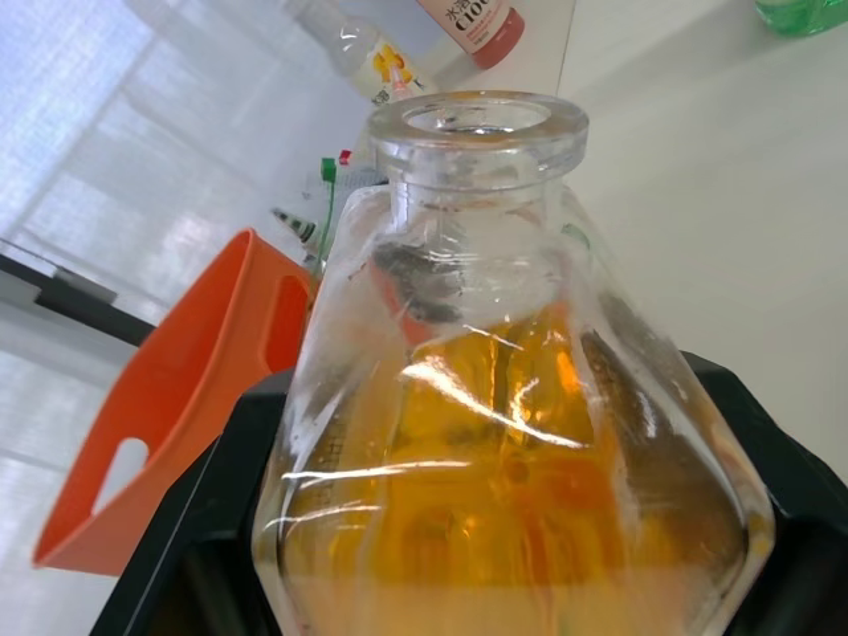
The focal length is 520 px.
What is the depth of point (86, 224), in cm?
64.2
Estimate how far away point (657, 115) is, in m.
0.313
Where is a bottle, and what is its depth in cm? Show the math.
Pixel: (363, 56)
Edge pixels: (338, 70), (376, 29)
Span in the image = √((376 − 338)² + (70 − 29)²) = 56 px
Physical span ≈ 5.5 cm
Depth = focal length × physical span ÷ span in the image = 520 × 5.5 ÷ 56 = 51.1 cm
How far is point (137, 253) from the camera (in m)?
0.675
